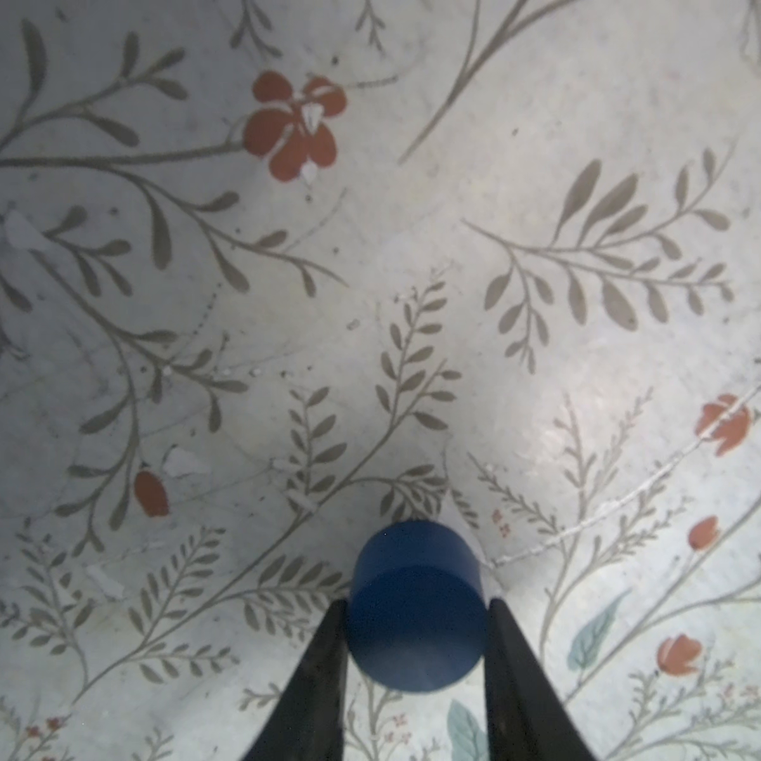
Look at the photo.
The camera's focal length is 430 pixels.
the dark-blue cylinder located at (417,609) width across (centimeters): 2.8
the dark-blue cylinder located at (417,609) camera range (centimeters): 8.7
